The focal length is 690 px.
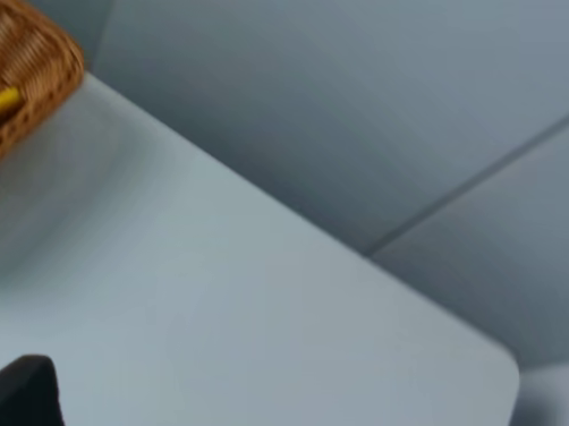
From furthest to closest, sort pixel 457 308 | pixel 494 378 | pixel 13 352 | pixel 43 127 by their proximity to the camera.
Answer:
1. pixel 457 308
2. pixel 494 378
3. pixel 43 127
4. pixel 13 352

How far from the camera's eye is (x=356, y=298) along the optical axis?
618 millimetres

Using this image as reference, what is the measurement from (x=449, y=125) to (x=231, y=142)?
253 millimetres

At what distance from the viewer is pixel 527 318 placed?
2.374ft

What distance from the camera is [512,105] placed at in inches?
21.00

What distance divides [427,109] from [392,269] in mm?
247

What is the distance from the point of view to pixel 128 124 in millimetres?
592

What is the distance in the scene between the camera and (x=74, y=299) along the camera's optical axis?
0.517 meters

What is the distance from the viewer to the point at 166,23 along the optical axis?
25.64 inches

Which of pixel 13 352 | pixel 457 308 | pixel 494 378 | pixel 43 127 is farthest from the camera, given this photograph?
pixel 457 308

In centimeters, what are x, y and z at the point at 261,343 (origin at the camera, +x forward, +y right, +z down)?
(56.4, -1.9, 10.6)

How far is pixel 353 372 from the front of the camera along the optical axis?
0.588 metres

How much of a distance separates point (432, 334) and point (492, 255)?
105mm

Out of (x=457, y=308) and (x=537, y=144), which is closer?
(x=537, y=144)

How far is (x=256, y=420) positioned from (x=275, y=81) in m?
0.300

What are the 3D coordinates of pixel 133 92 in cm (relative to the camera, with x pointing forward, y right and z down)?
(75.9, -16.5, -13.2)

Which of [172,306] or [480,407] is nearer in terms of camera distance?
[172,306]

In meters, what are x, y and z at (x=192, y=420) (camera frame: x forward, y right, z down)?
(0.518, -0.068, 0.153)

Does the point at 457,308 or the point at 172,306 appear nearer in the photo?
the point at 172,306

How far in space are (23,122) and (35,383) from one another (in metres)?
0.414

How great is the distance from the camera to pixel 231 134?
729 mm

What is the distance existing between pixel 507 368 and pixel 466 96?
10.76 inches

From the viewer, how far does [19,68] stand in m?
0.541
